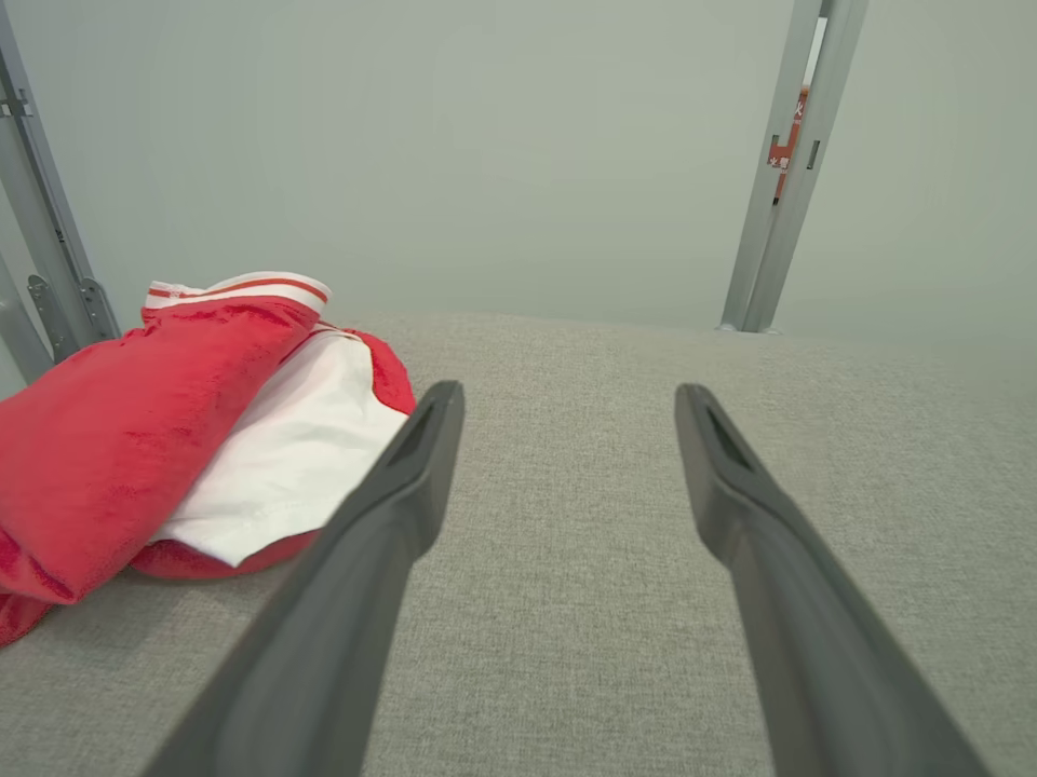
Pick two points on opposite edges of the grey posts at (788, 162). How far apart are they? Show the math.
True span: about 8.0 cm
Edges: (759, 155), (819, 170)
Span in the image = sqrt((819 - 759)^2 + (170 - 155)^2) = 62 px
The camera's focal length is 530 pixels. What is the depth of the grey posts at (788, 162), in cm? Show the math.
Distance from the camera = focal length * true span / span in the image = 530 * 8.0 / 62 = 68.4 cm
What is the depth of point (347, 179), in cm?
71.1
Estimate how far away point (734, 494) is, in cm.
7.9
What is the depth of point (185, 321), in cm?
25.6
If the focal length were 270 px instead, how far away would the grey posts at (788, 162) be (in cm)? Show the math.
Distance from the camera = focal length * true span / span in the image = 270 * 8.0 / 62 = 34.8 cm
